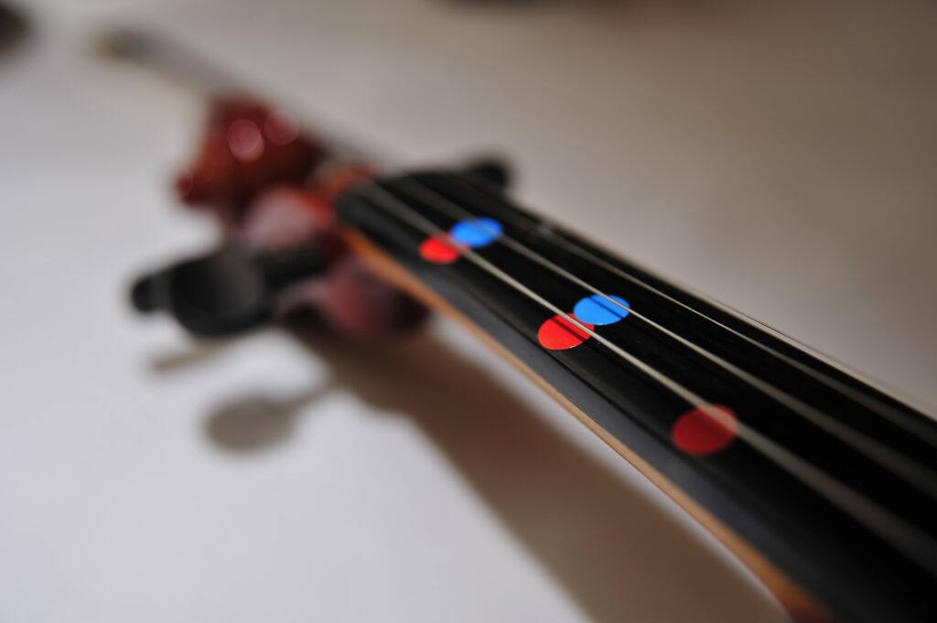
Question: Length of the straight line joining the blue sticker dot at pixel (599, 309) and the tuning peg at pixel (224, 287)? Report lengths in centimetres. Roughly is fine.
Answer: 7 cm.

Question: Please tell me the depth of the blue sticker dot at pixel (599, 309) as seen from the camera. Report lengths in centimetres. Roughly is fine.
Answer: 12 cm.

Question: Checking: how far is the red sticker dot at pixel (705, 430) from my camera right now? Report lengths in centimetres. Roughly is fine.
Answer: 10 cm.

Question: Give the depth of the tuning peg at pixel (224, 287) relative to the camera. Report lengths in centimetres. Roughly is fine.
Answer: 16 cm.

